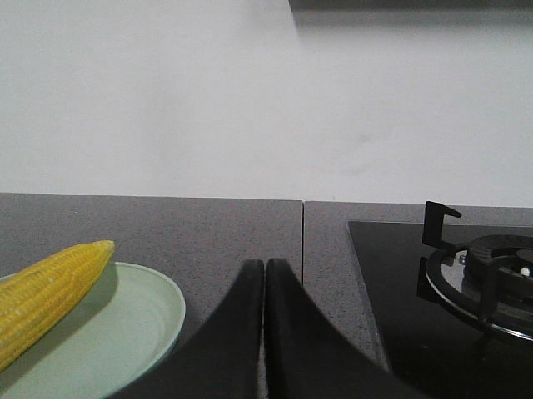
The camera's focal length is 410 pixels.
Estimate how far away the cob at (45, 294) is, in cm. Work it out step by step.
Real span ≈ 4.5 cm
Edge pixels: (23, 270), (64, 315)
Span in the image = √((64 − 23)² + (315 − 270)²) = 61 px
Depth = focal length × real span / span in the image = 410 × 4.5 / 61 = 30.2 cm
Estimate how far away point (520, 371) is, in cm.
27.4
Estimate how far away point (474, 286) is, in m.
0.366
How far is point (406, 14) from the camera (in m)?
0.565
